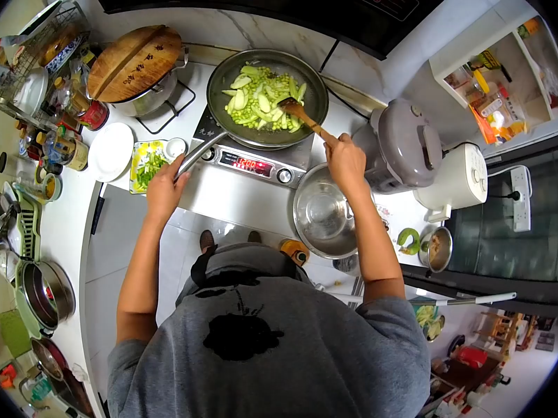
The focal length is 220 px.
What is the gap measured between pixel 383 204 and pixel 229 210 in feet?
1.774

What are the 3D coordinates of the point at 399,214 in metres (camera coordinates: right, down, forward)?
(0.467, 0.025, 0.737)

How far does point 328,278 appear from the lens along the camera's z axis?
151.7 cm

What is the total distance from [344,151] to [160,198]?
14.58 inches

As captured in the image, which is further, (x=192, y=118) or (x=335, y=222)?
(x=335, y=222)

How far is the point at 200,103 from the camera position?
2.006 ft

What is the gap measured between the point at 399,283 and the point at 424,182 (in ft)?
1.129

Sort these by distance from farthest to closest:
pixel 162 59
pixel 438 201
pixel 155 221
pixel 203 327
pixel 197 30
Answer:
pixel 438 201 → pixel 197 30 → pixel 162 59 → pixel 155 221 → pixel 203 327

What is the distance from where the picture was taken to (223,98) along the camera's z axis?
0.538m

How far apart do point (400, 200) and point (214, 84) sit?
769 millimetres

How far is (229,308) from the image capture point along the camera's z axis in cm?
26.0

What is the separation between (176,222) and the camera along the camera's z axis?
1.345 meters

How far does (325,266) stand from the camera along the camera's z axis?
1.513 metres

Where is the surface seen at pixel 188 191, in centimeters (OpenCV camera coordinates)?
(-27.4, -5.2, 60.9)

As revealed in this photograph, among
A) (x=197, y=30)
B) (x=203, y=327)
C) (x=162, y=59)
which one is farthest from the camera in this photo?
(x=197, y=30)

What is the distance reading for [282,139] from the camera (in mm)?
579

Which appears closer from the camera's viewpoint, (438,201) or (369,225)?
(369,225)

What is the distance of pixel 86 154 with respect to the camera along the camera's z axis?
0.501 meters

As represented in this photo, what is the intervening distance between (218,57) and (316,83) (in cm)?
41.3

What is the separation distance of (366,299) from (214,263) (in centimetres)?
31.8

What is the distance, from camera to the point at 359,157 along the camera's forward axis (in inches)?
15.54

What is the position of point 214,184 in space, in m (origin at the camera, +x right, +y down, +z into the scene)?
(-0.196, -0.075, 0.628)
